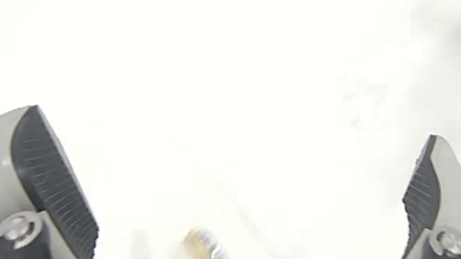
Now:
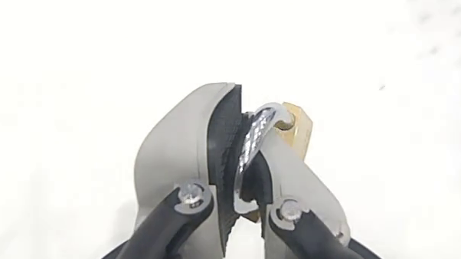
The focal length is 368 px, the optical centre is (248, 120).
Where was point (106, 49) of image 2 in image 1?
[122, 150]
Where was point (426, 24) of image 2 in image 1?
[349, 101]
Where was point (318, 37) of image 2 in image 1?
[272, 122]
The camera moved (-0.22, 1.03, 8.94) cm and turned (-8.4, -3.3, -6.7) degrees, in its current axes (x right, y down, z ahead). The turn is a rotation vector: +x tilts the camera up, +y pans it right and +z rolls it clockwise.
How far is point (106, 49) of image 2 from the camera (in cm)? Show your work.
Same point in image 1: (122, 150)
Lens distortion: small
With the camera's turn undone = (122, 150) rotated by (8.4, 3.3, 6.7) degrees = (146, 83)
Shift in x = 146 - 106 = 40 px
Pixels from centre = 146 - 248 = -102 px
Depth = (focal length × move right - pixels from centre × move ahead) / shift = (368 × (-0.22) - (-102) × 8.94) / 40 = (-80.96 - (-911.88)) / 40 = 830.92 / 40 = 20.8 cm
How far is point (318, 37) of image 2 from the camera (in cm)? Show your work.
Same point in image 1: (272, 122)
Lens distortion: small
With the camera's turn undone = (272, 122) rotated by (8.4, 3.3, 6.7) degrees = (296, 72)
Shift in y = 72 - 37 = 35 px
Pixels from centre = 72 - 120 = -48 px
Depth = (focal length × move down - pixels from centre × move ahead) / shift = (368 × 1.03 - (-48) × 8.94) / 35 = (379.04 - (-429.12)) / 35 = 808.16 / 35 = 23.1 cm
